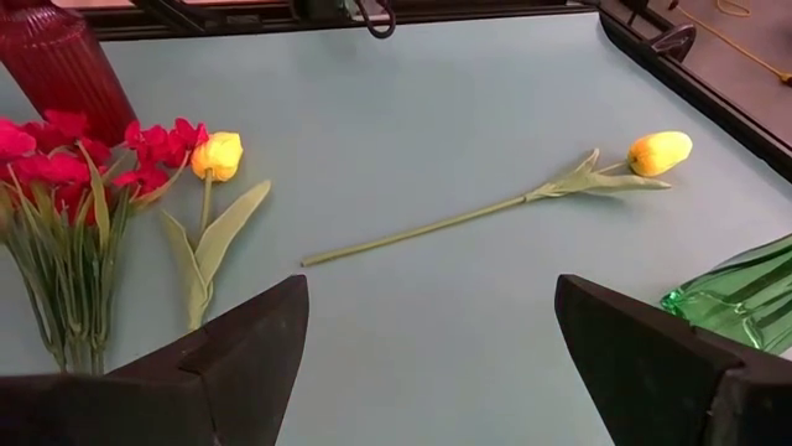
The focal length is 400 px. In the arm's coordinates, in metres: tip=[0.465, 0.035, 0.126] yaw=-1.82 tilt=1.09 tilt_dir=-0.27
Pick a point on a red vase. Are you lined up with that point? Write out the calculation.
Red vase: pixel (50, 57)
Going straight down, the gripper lands at: (411, 428)
Offset right in the image ≈ -0.248 m
Offset up in the image ≈ 0.202 m
Image right, in the arm's axes = (cos(yaw), sin(yaw)) = (cos(-1.82), sin(-1.82)) = (-0.247, -0.969)
Image up, in the arm's axes = (-sin(yaw), cos(yaw)) = (0.969, -0.247)
Move = offset right × image right + offset up × image up = -0.248 × (-0.247, -0.969) + 0.202 × (0.969, -0.247) = (0.257, 0.190) m
Goal = tip + move = (0.465, 0.035) + (0.257, 0.190) = (0.722, 0.225) m
Length of the move = √(0.257² + 0.190²) = 0.320 m
Lined up (within 0.02 m)? 0.320 ≥ 0.02, so no
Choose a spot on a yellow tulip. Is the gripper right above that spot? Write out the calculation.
Yellow tulip: pixel (218, 154)
Going straight down, the gripper lands at: (411, 428)
Offset right in the image ≈ -0.140 m
Offset up in the image ≈ 0.171 m
Image right, in the arm's axes = (cos(yaw), sin(yaw)) = (cos(-1.82), sin(-1.82)) = (-0.247, -0.969)
Image up, in the arm's axes = (-sin(yaw), cos(yaw)) = (0.969, -0.247)
Move = offset right × image right + offset up × image up = -0.140 × (-0.247, -0.969) + 0.171 × (0.969, -0.247) = (0.200, 0.093) m
Goal = tip + move = (0.465, 0.035) + (0.200, 0.093) = (0.665, 0.128) m
Length of the move = √(0.200² + 0.093²) = 0.221 m
Lined up (within 0.02 m)? 0.221 ≥ 0.02, so no
